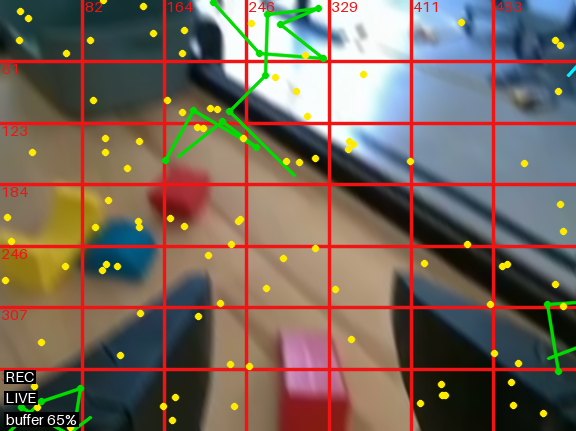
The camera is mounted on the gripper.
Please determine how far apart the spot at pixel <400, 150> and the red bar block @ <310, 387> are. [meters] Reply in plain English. The direct distance between the spot at pixel <400, 150> and the red bar block @ <310, 387> works out to 2.04 metres.
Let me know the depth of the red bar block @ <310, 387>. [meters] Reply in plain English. From the lens, the red bar block @ <310, 387> is about 0.25 metres away.
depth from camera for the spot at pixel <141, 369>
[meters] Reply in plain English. Along the camera's viewing axis, the spot at pixel <141, 369> is 0.07 metres out.
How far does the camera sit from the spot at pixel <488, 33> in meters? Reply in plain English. Seen from the camera, the spot at pixel <488, 33> lies at a depth of 3.42 metres.
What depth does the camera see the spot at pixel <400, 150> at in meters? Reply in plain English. The z-distance from the camera to the spot at pixel <400, 150> is 2.21 metres.
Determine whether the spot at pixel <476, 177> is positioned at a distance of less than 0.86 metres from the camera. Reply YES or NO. NO.
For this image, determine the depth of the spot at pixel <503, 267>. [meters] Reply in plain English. Seen from the camera, the spot at pixel <503, 267> lies at a depth of 0.34 metres.
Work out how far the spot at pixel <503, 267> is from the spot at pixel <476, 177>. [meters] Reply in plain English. Measured point to point, the spot at pixel <503, 267> and the spot at pixel <476, 177> are 1.88 metres apart.
